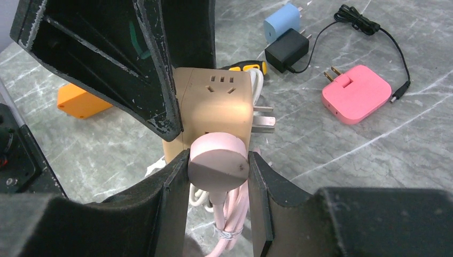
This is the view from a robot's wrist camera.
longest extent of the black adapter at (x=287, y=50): 5.5 cm
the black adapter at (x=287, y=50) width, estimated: 3.9 cm
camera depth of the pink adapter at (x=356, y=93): 26.8 cm
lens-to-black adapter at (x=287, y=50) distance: 30.1 cm
